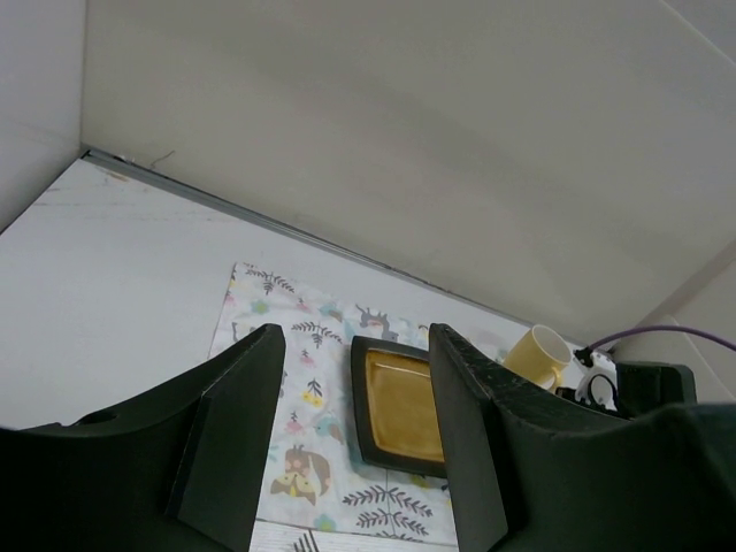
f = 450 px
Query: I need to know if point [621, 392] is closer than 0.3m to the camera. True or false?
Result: false
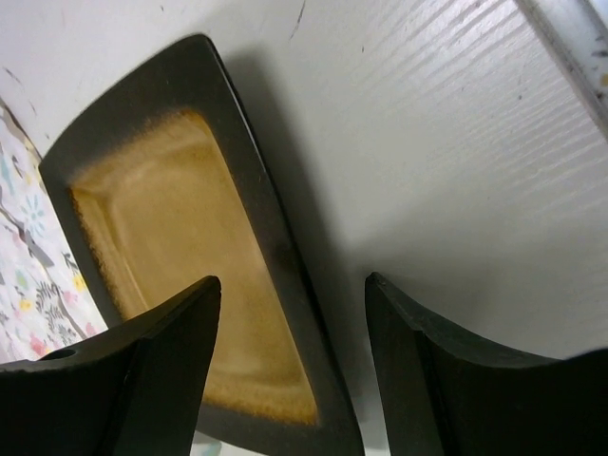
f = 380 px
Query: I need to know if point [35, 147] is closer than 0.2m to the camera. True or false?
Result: false
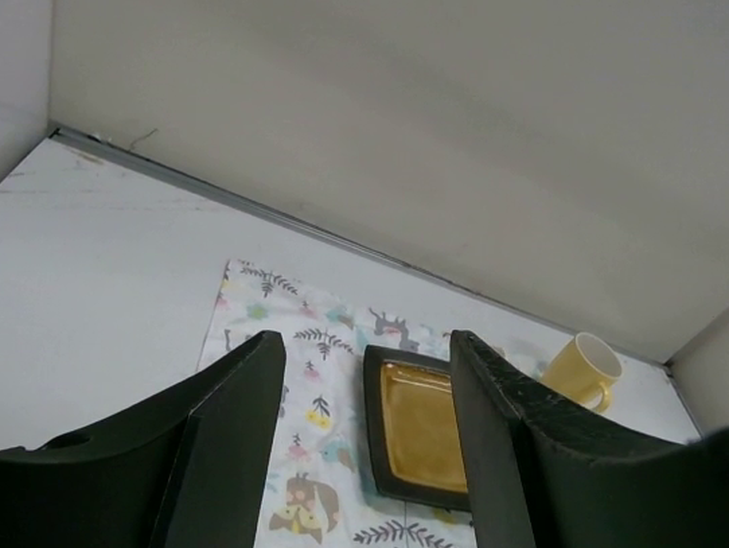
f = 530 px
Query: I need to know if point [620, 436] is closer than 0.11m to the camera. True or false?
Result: true
